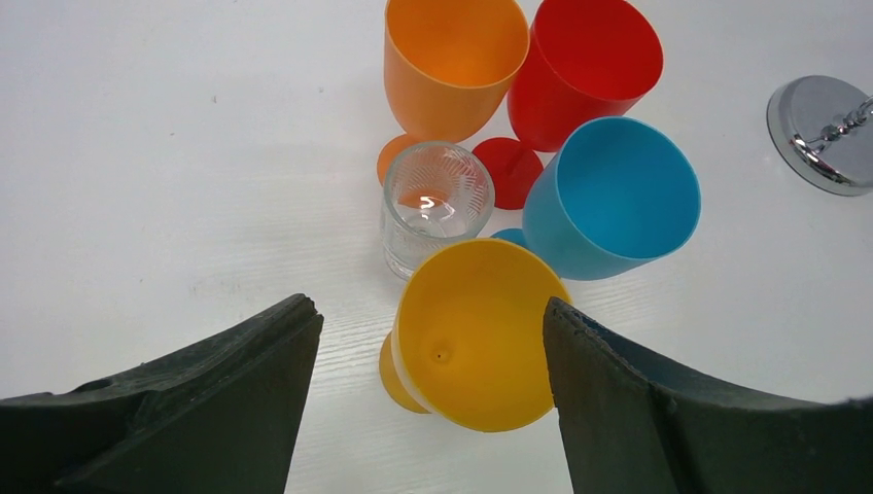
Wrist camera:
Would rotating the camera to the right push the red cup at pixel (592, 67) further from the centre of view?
No

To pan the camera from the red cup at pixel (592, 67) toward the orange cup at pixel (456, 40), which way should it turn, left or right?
Left

